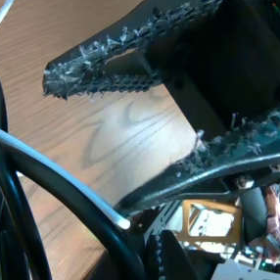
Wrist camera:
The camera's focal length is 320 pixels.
(1) What's the as-the-crow-flies distance from the spot at pixel [24, 122] to the spot at pixel [232, 0], in cm? Number only.
Solution: 24.8
(2) Judging by depth only, is the spot at pixel [40, 138] nearer to the viewer than the spot at pixel [232, 0]? Reply YES or NO.
Solution: NO
(3) Please give distance of the spot at pixel [229, 18] from the spot at pixel [40, 138]. (Unit: cm) Number only.
Solution: 25.8
(4) which one is more distant the spot at pixel [271, 25] or the spot at pixel [24, 122]
Solution: spot at pixel [24, 122]
